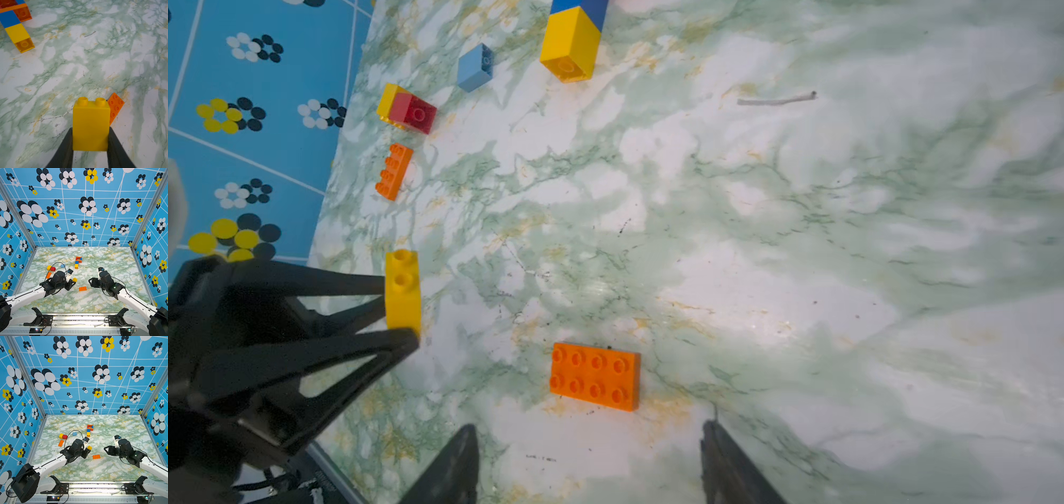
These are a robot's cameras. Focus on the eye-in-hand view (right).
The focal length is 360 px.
**Question:** Measure how far the orange plate at (x=595, y=377) is from the gripper's fingertips. Round it. Write numbers in words.
**Answer:** Five inches

